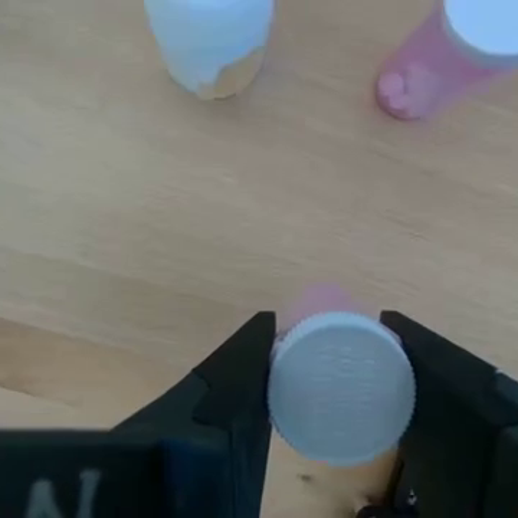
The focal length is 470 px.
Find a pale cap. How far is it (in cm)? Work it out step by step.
Location: (340, 387)
Edges: (341, 311), (341, 465)
Span in the image = 465 - 311 = 154 px
Actual span ~ 2.6 cm
Depth = focal length * actual span / span in the image = 470 * 2.6 / 154 = 7.9 cm
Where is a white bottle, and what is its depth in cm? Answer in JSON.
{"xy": [206, 35], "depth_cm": 11.2}
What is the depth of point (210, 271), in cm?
16.0
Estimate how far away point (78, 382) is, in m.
0.298
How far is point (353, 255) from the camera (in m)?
0.165
